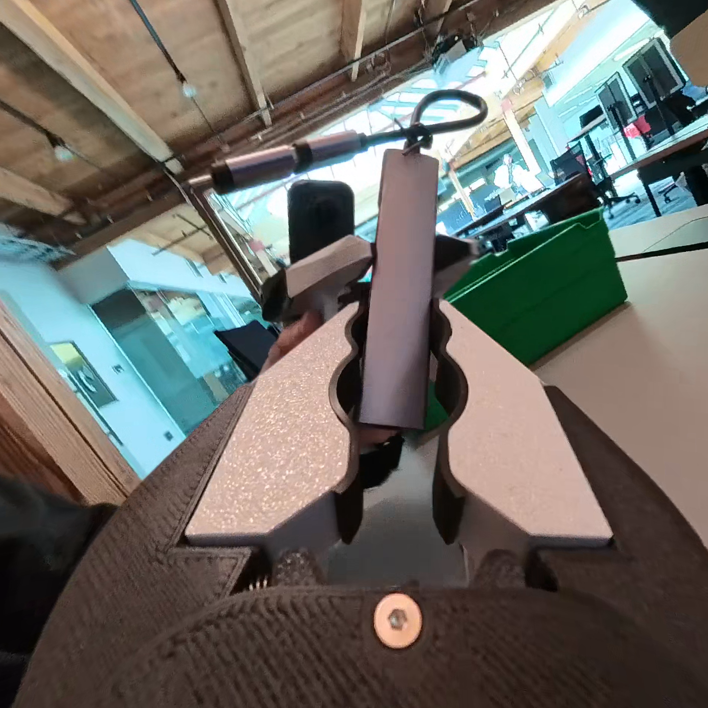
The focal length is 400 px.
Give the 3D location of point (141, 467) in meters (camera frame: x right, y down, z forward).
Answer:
(-2.091, 1.124, 4.404)

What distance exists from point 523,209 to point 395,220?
3404 mm

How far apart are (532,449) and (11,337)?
0.980m

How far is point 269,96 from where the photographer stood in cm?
494.3

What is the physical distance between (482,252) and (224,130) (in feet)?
10.722

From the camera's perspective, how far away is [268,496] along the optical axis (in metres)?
0.072

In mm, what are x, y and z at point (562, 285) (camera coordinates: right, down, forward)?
(214, -71, 385)

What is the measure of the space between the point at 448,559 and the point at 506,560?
0.197m

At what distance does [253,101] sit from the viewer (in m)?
4.917

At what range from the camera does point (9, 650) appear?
28.8 centimetres

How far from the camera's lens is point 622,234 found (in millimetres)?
672

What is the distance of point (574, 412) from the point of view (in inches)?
3.21

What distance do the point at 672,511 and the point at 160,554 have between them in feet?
0.266

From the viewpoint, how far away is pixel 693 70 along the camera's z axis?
1.429 metres

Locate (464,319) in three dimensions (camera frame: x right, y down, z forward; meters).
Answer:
(0.033, -0.010, 0.115)

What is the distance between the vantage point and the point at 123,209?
5.138 m

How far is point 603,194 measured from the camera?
434.7 centimetres
